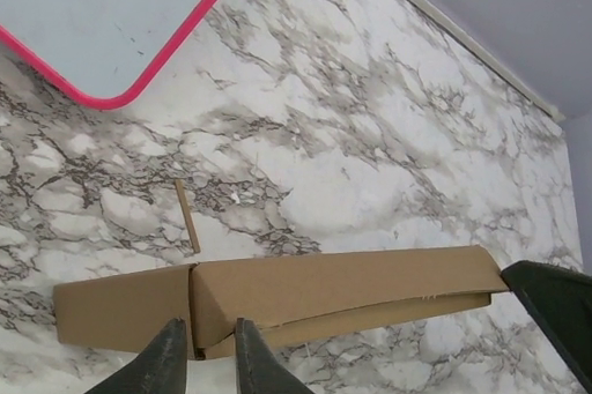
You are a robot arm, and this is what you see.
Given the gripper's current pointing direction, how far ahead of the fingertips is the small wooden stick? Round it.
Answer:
17 centimeters
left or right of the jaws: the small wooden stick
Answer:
Left
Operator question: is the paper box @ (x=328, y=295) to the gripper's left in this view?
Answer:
No
